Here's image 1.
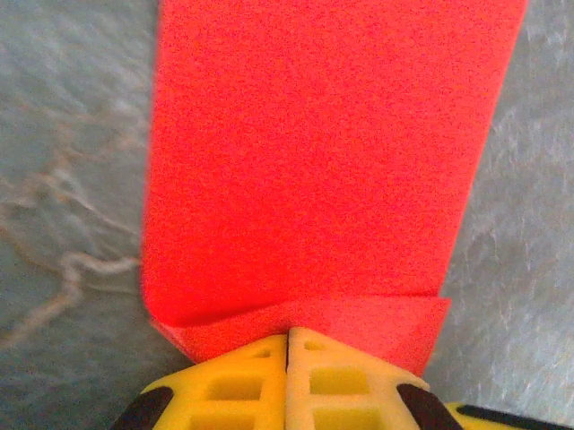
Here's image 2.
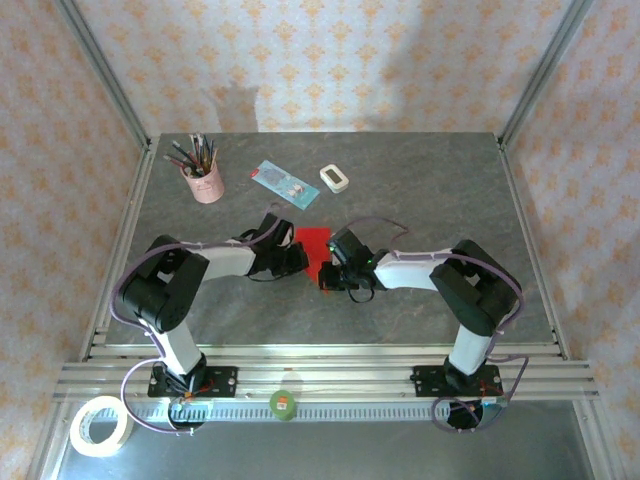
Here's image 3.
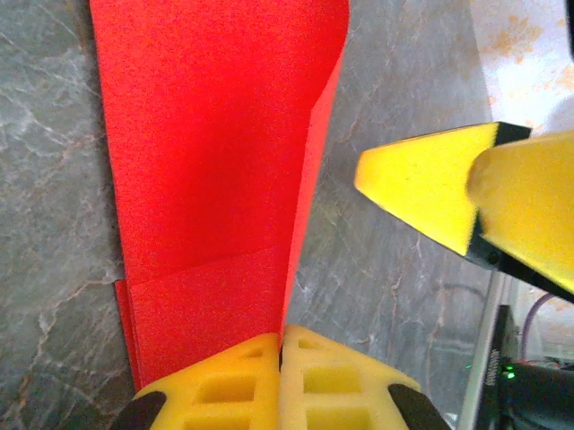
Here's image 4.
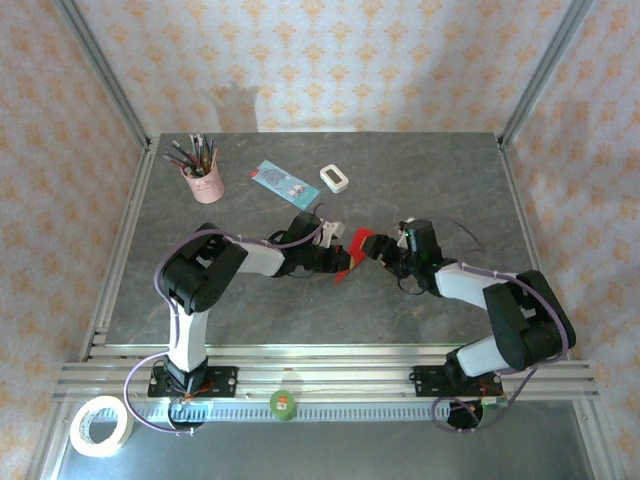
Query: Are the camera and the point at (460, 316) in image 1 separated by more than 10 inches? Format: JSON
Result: {"result": false}
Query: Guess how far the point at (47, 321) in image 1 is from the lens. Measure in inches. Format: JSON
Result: {"result_in": 2.4}
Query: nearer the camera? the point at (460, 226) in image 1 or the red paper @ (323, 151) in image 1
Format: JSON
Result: {"result": "red paper @ (323, 151) in image 1"}
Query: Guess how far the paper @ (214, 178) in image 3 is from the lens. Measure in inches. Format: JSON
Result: {"result_in": 4.1}
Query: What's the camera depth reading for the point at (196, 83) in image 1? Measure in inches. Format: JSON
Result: {"result_in": 2.6}
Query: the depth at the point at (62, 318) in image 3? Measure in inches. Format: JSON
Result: {"result_in": 2.9}
